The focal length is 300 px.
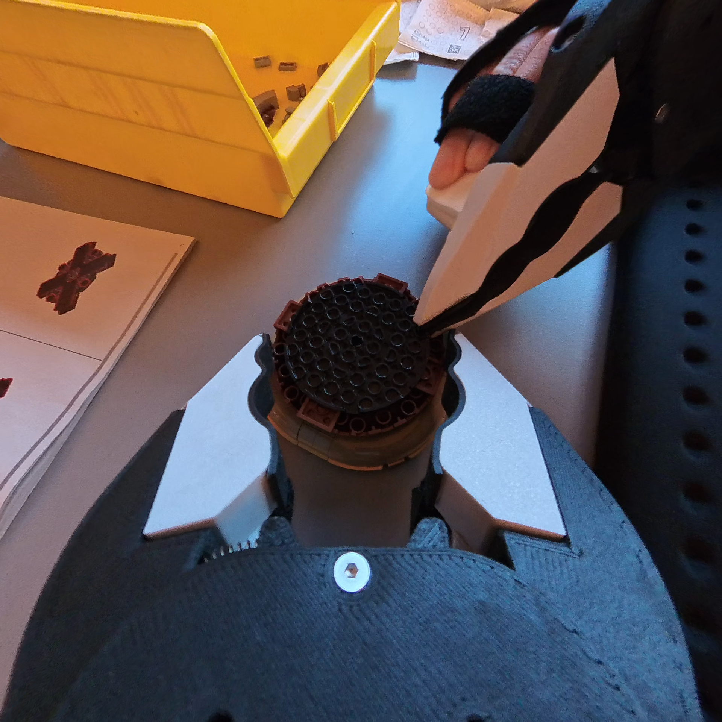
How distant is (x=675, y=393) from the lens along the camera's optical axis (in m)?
0.136

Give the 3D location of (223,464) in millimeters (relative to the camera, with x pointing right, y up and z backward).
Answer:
(-33, -25, -73)

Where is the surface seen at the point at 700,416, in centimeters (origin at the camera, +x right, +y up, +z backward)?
(14.7, -2.4, -13.1)

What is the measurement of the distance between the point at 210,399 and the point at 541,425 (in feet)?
0.315

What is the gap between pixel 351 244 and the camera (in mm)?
205

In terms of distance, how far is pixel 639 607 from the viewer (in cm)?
4.9

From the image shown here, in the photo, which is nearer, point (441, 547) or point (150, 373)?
point (441, 547)

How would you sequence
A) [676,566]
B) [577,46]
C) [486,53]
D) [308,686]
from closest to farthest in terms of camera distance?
[308,686] → [577,46] → [676,566] → [486,53]

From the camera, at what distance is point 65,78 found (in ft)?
0.544

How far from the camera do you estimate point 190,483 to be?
0.068m

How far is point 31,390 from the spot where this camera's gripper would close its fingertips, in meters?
0.182

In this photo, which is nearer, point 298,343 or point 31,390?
point 298,343

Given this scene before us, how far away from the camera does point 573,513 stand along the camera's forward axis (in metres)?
0.062

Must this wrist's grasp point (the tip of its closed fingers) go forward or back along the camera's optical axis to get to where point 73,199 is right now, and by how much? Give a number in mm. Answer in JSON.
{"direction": "forward", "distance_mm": 77}

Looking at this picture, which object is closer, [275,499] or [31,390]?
[275,499]

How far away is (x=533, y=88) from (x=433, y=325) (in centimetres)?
9.5

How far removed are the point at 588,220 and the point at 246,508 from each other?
16.5cm

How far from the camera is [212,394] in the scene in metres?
0.095

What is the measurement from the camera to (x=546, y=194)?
0.112 metres

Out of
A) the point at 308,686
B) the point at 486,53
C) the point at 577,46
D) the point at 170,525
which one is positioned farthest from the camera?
the point at 486,53

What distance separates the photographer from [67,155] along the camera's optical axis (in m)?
0.238

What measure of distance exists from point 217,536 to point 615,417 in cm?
17.1

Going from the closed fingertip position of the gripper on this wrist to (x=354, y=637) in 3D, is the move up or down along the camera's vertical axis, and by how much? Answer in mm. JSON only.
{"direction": "down", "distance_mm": 54}

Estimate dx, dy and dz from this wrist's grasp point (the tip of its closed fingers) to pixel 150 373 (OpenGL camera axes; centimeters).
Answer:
(-11.8, -2.2, -1.8)

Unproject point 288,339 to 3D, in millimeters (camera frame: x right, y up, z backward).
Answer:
(-32, 10, -136)

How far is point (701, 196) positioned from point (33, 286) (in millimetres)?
420

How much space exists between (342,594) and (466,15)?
0.473m
